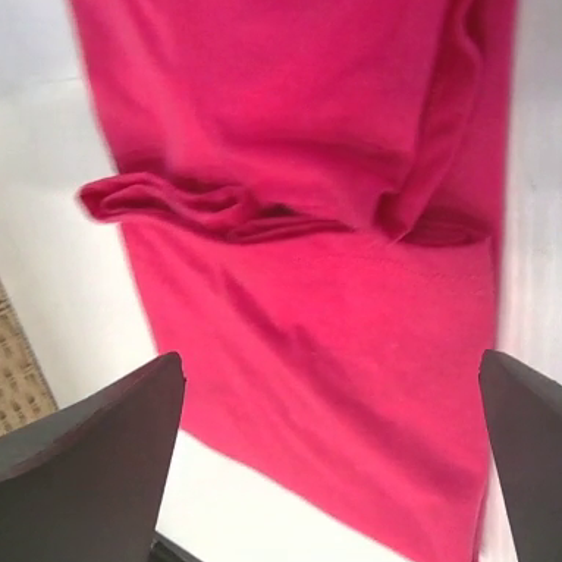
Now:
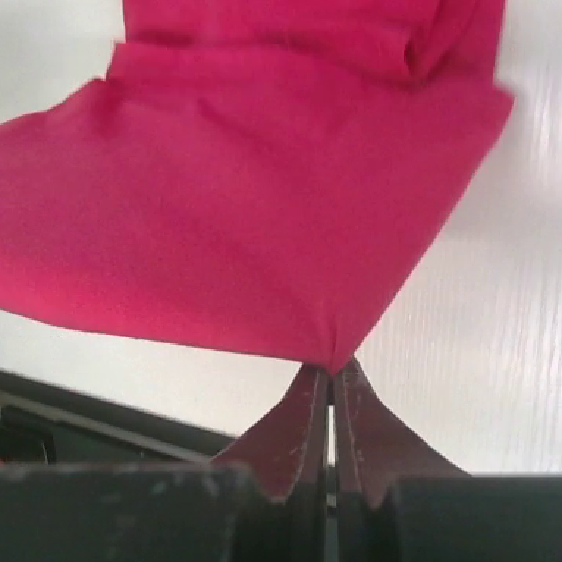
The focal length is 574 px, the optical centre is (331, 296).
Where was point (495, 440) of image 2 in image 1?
out of view
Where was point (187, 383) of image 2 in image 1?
out of view
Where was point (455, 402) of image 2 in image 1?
out of view
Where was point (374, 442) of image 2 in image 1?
on the gripper
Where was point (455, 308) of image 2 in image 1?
out of view
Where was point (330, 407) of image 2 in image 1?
on the gripper
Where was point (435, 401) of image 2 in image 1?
out of view
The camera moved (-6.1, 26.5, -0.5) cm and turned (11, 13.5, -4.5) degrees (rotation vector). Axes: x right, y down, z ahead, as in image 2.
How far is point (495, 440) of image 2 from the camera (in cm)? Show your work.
Match in image 1: out of view, so can't triangulate
Estimated depth: about 31.0 cm
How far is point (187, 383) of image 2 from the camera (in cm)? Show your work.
Match in image 1: out of view, so can't triangulate
Estimated depth: about 39.0 cm
